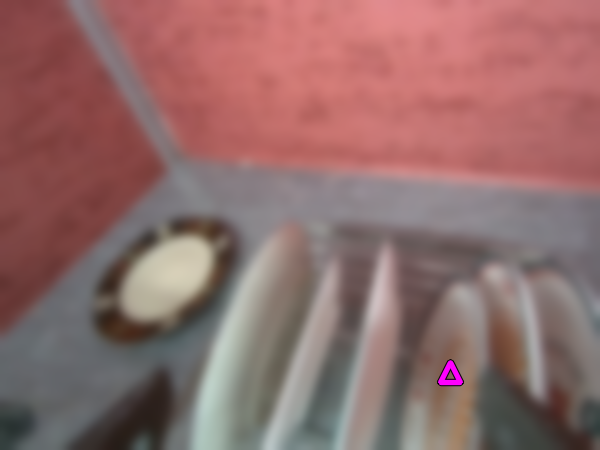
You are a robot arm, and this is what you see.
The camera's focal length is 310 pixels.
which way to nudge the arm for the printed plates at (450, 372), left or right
Right.

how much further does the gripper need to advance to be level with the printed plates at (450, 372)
10.7 cm in the pointing direction.

